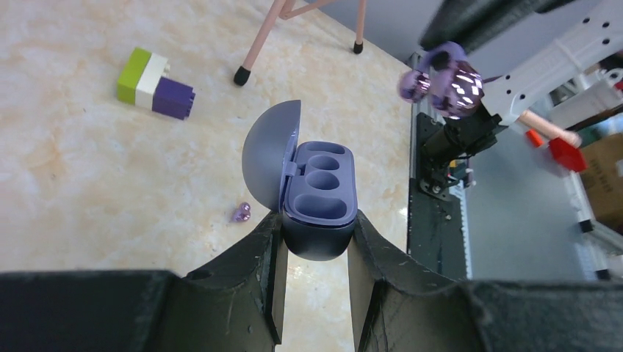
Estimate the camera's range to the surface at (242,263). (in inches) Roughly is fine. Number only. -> 3
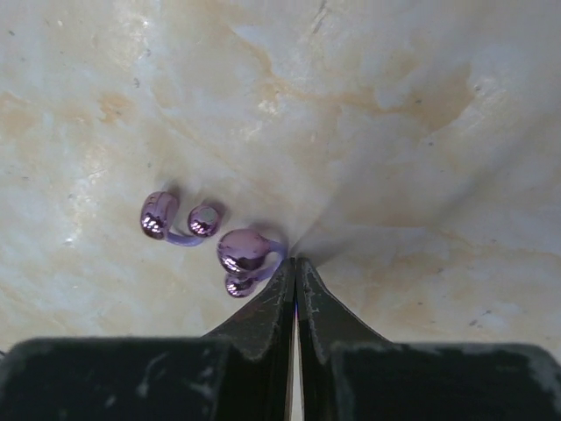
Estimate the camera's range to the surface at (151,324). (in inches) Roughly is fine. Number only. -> 8
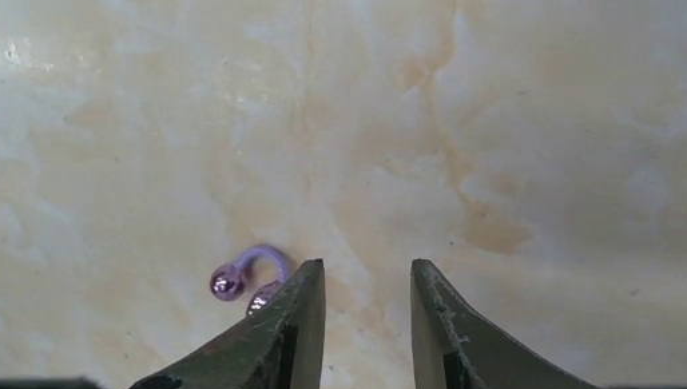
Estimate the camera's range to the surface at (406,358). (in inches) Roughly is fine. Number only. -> 8
